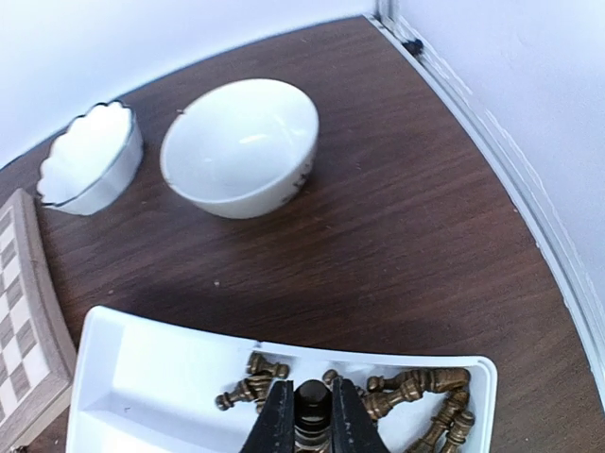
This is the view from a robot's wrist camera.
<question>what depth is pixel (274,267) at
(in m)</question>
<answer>Pixel (274,267) sits about 0.235 m away.</answer>
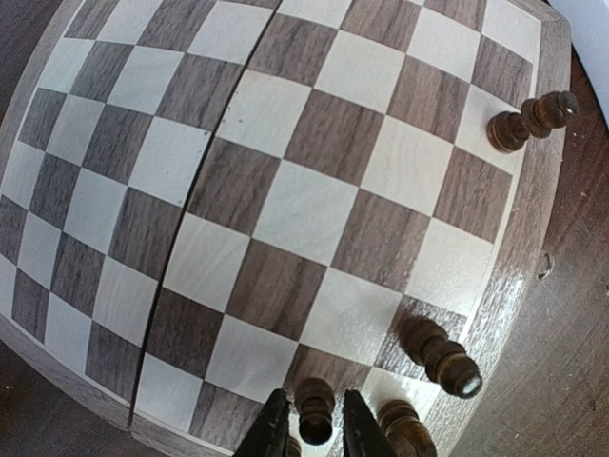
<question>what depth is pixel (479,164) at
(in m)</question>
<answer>Pixel (479,164) sits about 0.114 m away.</answer>
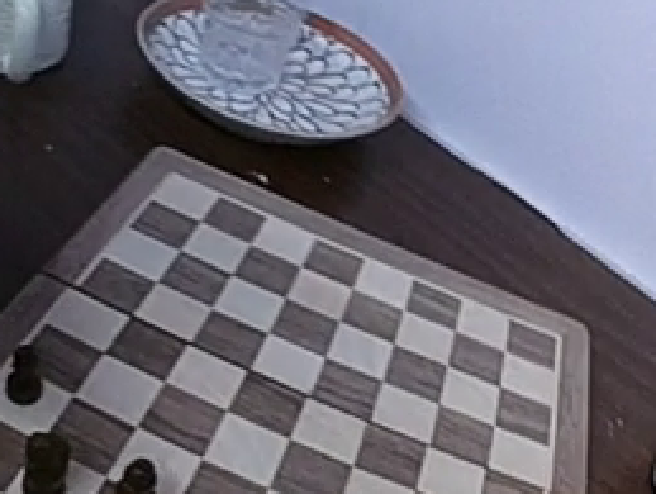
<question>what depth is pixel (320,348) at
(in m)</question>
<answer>Pixel (320,348) sits about 0.429 m away.</answer>
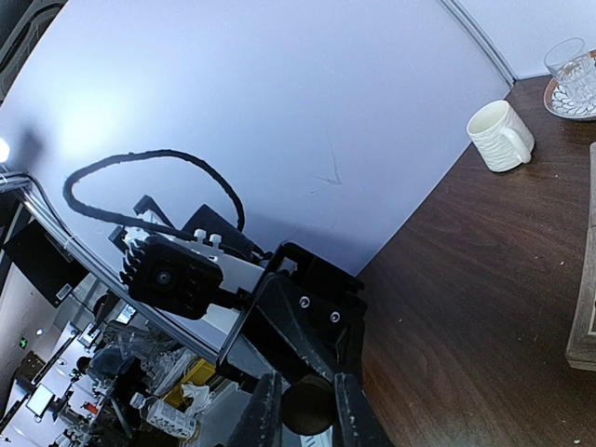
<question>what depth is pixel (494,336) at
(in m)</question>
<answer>Pixel (494,336) sits about 0.292 m away.</answer>
